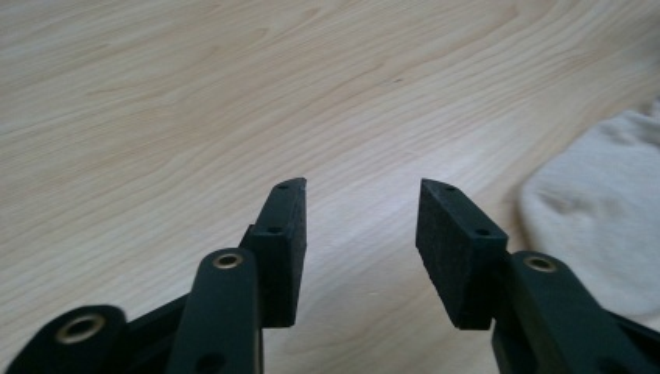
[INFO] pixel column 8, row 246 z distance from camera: 17.8 cm
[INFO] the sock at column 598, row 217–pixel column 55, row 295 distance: 26.8 cm
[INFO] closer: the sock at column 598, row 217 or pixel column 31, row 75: the sock at column 598, row 217
